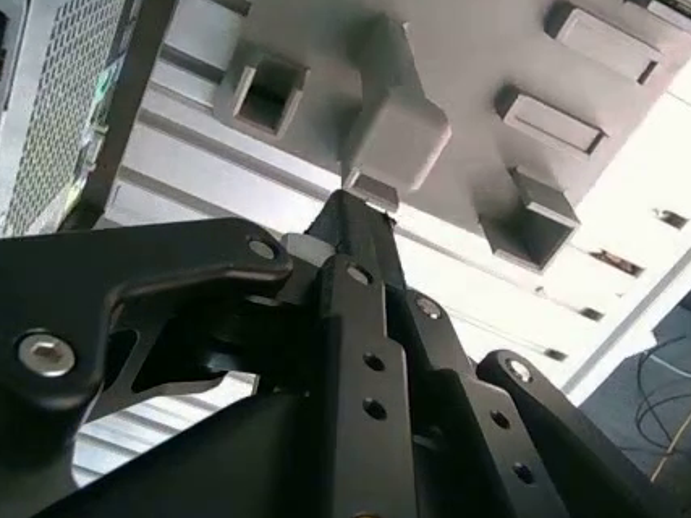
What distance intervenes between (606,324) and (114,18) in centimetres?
35.6

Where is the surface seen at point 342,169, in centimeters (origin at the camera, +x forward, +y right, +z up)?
(37.2, -0.2, 5.2)

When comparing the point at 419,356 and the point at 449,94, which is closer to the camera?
the point at 419,356

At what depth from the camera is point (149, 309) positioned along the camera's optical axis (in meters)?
0.10

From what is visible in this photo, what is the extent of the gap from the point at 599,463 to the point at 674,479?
1909 millimetres

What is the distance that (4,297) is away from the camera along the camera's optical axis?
3.01 inches

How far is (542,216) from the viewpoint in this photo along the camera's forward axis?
0.37 m

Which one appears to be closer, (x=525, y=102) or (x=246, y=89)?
(x=246, y=89)

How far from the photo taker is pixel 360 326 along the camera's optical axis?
0.344ft

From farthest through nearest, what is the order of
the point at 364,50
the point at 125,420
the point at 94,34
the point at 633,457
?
the point at 633,457 → the point at 125,420 → the point at 364,50 → the point at 94,34

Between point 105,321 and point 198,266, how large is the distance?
22 mm

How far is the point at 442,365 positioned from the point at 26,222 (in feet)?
0.72

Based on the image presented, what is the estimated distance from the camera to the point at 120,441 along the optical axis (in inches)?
19.33

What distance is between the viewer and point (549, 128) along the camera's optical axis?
0.35 meters

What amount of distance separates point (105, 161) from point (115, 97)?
0.04m

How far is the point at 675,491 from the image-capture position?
5.766ft

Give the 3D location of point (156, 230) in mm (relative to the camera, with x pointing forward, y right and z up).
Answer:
(105, -31, 5)

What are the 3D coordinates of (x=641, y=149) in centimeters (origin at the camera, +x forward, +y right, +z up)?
(37.6, 16.9, 6.3)

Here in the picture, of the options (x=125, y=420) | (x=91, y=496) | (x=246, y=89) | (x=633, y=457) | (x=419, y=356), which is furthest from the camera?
(x=633, y=457)

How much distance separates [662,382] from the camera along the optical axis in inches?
61.17

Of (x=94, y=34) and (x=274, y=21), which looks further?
(x=274, y=21)

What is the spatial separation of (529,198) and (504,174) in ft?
0.11

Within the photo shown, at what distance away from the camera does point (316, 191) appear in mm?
387
